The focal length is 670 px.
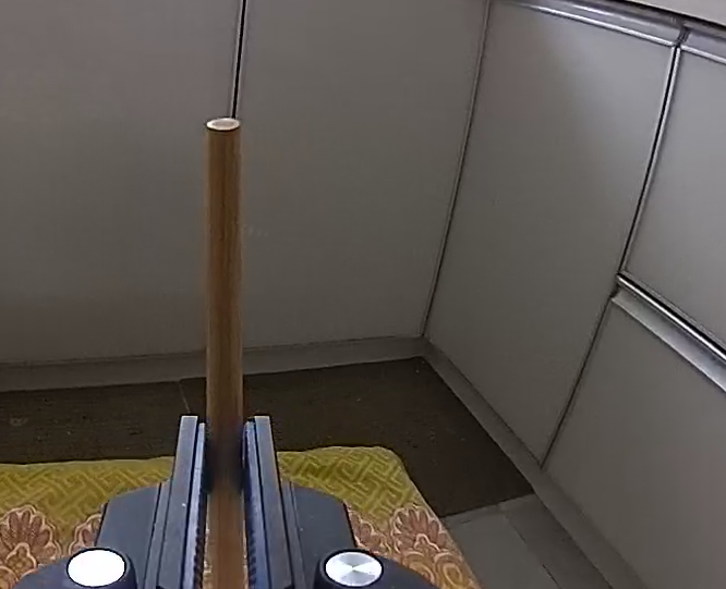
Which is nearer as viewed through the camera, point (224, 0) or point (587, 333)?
point (224, 0)

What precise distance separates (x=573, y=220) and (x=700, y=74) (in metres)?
0.286

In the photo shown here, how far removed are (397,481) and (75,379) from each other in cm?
67.7

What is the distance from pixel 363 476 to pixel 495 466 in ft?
1.974

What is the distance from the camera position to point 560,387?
3.110 feet

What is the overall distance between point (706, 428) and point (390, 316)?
0.647 m

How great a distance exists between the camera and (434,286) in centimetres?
124.4

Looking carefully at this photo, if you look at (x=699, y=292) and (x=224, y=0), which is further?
(x=224, y=0)

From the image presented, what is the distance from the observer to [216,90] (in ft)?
2.914

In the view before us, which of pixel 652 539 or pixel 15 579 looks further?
pixel 652 539

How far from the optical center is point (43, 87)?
2.549 ft

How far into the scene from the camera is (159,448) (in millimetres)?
986

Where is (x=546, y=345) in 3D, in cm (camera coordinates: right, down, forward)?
(27.6, 7.6, 97.7)

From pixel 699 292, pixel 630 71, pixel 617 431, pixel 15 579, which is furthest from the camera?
pixel 617 431

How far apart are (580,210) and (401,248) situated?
361 mm

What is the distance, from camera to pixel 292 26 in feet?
2.918

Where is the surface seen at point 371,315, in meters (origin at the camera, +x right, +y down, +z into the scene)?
(0.015, 0.037, 1.215)

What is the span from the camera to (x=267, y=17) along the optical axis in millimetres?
869

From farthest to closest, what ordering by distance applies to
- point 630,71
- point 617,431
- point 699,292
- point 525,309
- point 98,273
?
point 525,309
point 98,273
point 617,431
point 630,71
point 699,292

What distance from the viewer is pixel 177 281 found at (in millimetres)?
1007

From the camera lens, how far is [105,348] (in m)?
1.010

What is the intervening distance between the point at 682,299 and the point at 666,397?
121mm

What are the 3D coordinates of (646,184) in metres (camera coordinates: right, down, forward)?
(0.360, -0.131, 0.781)
